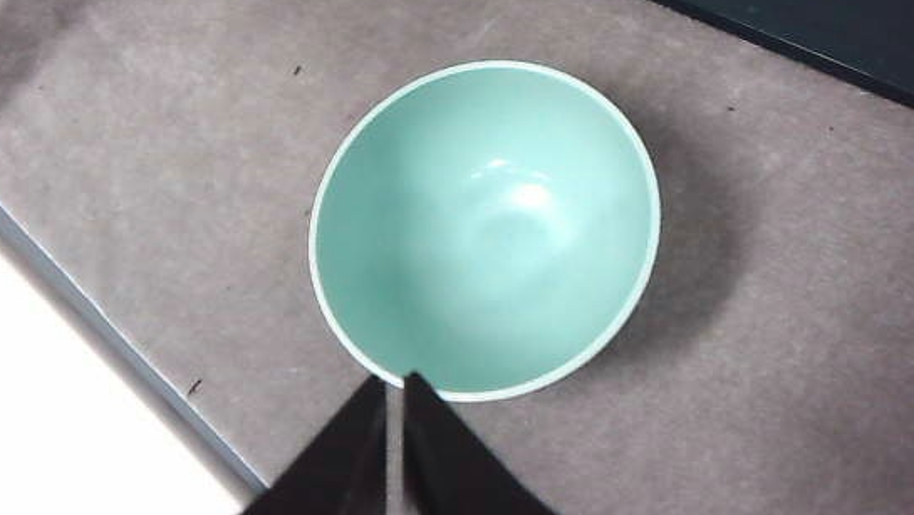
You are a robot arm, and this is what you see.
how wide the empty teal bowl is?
11.7 cm.
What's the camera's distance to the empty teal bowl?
30.3 cm.
